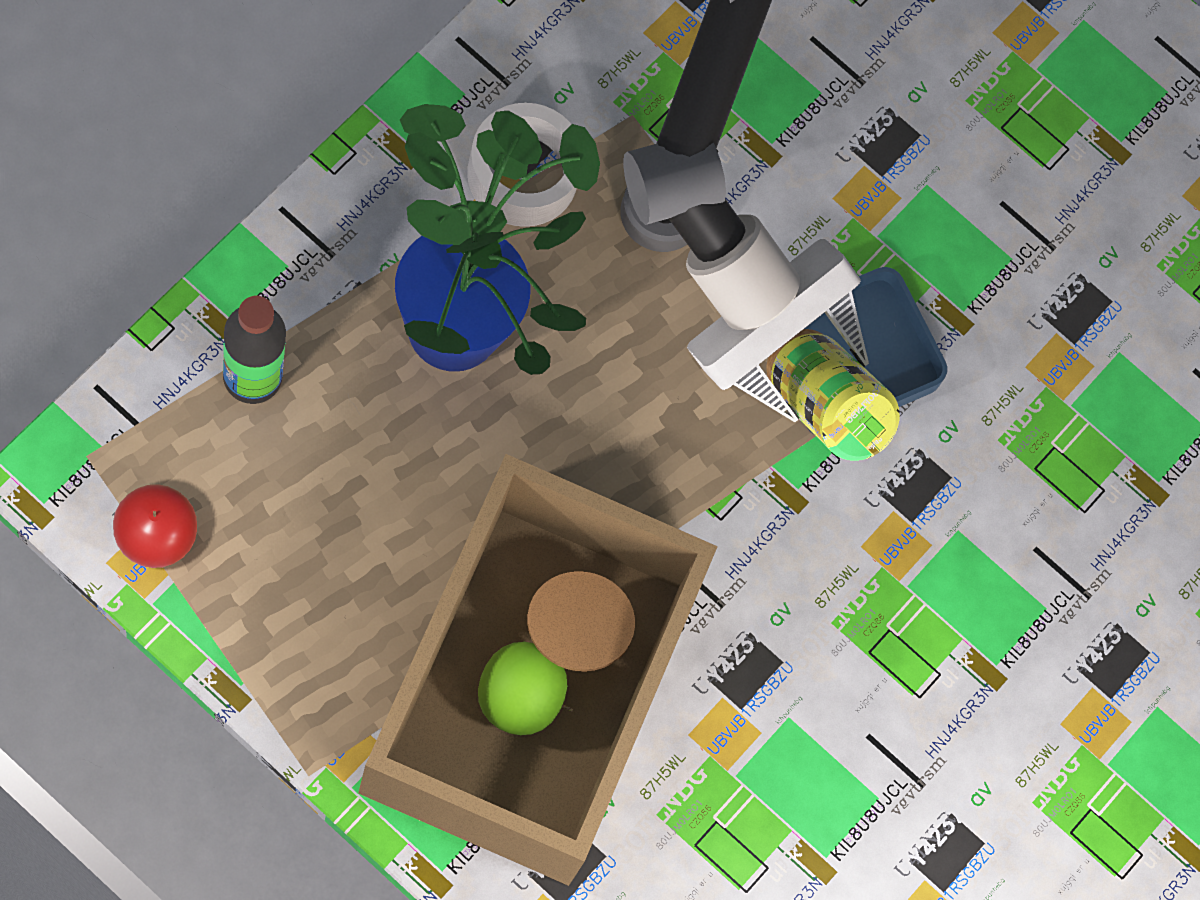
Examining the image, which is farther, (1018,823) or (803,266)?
(1018,823)

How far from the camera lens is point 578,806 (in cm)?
284.5

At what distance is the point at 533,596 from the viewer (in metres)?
2.829

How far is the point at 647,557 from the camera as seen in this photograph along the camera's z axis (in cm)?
286.9

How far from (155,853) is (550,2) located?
1.108 metres

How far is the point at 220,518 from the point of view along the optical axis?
2.886 meters

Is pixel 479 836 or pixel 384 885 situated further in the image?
pixel 384 885

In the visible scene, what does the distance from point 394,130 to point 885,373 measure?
0.508 metres

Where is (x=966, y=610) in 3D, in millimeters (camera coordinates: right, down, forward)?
(332, 145, 2944)

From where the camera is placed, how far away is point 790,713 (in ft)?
9.502

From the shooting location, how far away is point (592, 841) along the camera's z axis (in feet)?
8.918

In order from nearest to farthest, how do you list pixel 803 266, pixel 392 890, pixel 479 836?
pixel 803 266 → pixel 479 836 → pixel 392 890

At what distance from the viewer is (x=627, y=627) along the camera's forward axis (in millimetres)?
2825

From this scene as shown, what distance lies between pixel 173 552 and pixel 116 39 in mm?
1224

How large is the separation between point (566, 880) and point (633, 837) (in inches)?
2.99

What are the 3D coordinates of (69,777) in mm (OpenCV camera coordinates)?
(-589, 364, 3611)

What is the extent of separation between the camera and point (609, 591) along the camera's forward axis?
2.839 meters

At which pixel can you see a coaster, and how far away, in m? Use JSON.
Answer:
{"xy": [581, 621], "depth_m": 2.823}
